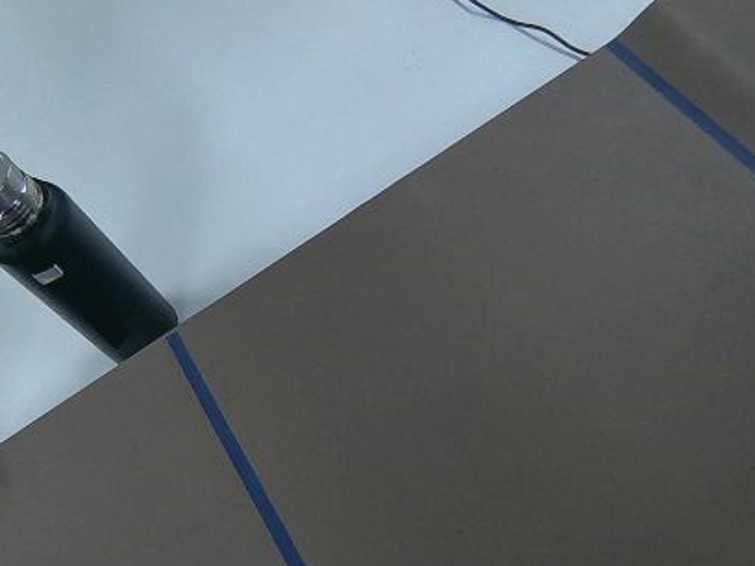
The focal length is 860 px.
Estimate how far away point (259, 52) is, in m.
0.90
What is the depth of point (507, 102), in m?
0.79
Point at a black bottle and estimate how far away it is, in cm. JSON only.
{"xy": [34, 230], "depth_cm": 60.6}
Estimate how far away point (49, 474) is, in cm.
61.1
